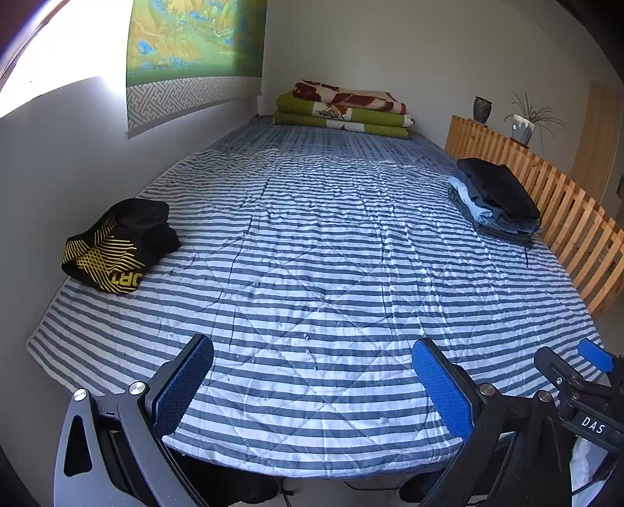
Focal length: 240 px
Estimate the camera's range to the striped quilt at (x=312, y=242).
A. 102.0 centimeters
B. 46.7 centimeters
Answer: B. 46.7 centimeters
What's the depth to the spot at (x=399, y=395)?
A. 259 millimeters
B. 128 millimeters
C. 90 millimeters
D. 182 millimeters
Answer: A. 259 millimeters
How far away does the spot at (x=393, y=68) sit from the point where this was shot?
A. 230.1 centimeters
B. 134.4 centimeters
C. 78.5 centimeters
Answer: B. 134.4 centimeters
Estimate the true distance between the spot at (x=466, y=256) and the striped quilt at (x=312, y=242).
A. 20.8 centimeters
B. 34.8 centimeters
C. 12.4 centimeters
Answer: B. 34.8 centimeters
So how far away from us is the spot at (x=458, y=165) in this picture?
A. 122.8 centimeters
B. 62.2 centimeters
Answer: B. 62.2 centimeters
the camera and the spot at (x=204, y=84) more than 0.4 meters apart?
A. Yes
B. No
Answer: A. Yes
